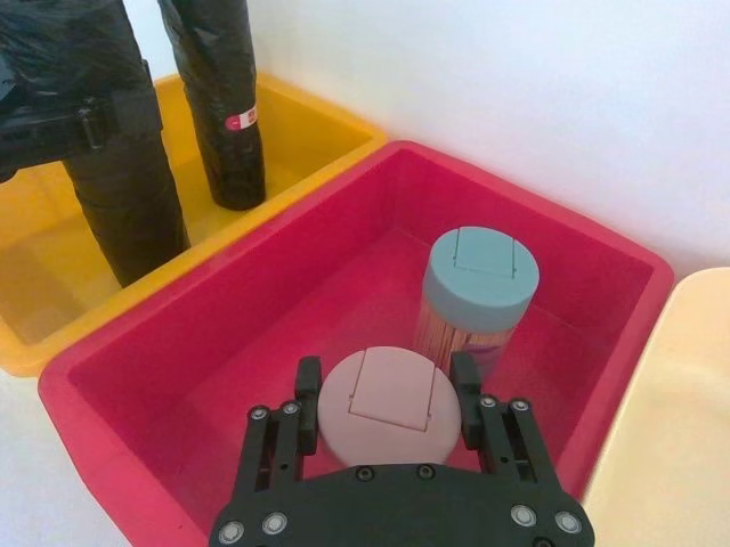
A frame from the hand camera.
### Looking at this photo, is the pink-lidded jar at pixel (387, 391) farther from the camera than point (380, 111)?
[A] Yes
[B] No
[B] No

### Looking at this photo, is point (291, 472) farther from the camera than point (391, 448)?
[A] Yes
[B] No
[B] No

### Looking at this photo, is point (461, 415) farther from the camera than point (619, 513)?
[A] Yes
[B] No
[B] No

### Give the depth of point (41, 486) relative to the camera.
[A] 20.8 centimeters
[B] 12.1 centimeters
[A] 20.8 centimeters

